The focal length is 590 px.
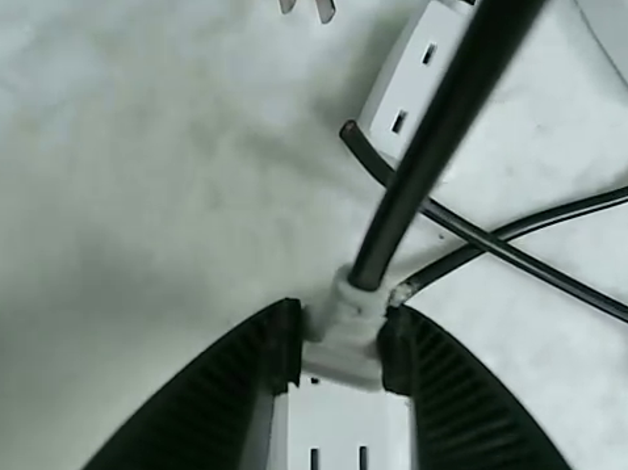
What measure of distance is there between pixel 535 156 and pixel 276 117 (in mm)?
83

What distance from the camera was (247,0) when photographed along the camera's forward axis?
179 millimetres

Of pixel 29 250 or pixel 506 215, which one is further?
pixel 506 215

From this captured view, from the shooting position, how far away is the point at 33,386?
5.91 inches

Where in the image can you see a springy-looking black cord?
(460, 101)

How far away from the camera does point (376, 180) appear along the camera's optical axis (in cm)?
17.5

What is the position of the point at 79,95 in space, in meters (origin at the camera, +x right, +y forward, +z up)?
(-0.062, 0.163, 0.037)

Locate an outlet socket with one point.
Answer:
[335,458]

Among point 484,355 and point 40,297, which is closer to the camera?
point 40,297

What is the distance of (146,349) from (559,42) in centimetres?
16.0

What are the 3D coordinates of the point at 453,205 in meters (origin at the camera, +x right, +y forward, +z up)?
(0.042, 0.179, 0.009)

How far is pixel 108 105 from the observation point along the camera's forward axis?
0.17m

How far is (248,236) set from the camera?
0.17 meters

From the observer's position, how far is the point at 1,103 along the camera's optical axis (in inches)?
6.24

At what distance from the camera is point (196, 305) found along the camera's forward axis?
0.16 meters

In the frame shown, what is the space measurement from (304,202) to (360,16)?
6.1 centimetres

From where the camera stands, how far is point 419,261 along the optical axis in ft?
0.57

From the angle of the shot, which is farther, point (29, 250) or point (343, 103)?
point (343, 103)

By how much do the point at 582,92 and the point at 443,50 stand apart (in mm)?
56
